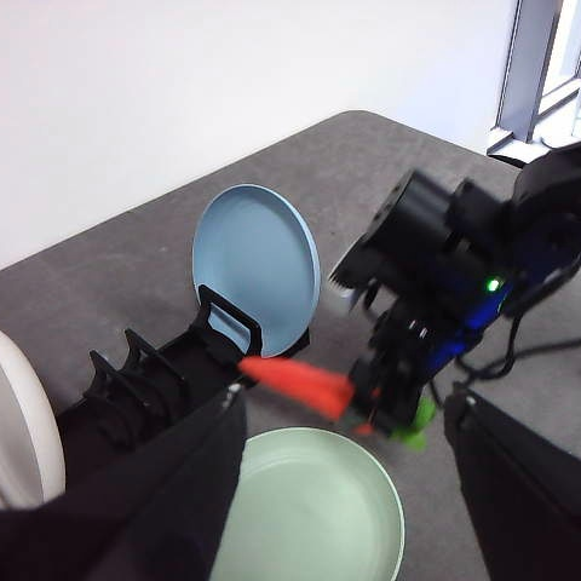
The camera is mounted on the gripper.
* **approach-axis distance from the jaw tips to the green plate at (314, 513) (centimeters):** 29.9
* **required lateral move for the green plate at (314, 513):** left
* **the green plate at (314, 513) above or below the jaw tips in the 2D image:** below
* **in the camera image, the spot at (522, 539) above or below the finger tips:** below
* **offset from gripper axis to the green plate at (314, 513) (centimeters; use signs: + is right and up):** [-3.2, -30.7]
